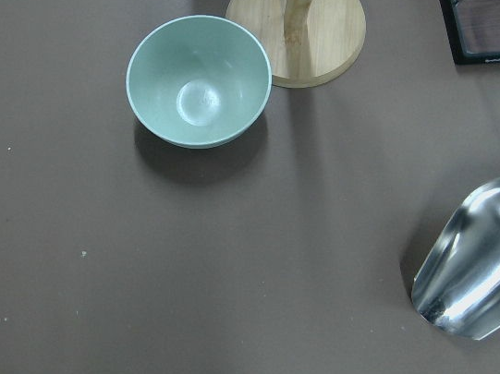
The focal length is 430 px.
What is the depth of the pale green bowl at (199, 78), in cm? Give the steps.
Real size ≈ 13.2 cm
Edge pixels: (149, 129), (247, 32)
Size in the image = √((247 - 149)² + (129 - 32)²) = 138 px
Distance from the camera = focal length · real size / size in the image = 430 · 13.2 / 138 = 41.1 cm
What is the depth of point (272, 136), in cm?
43.0
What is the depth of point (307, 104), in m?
0.44
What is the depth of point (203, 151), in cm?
42.9
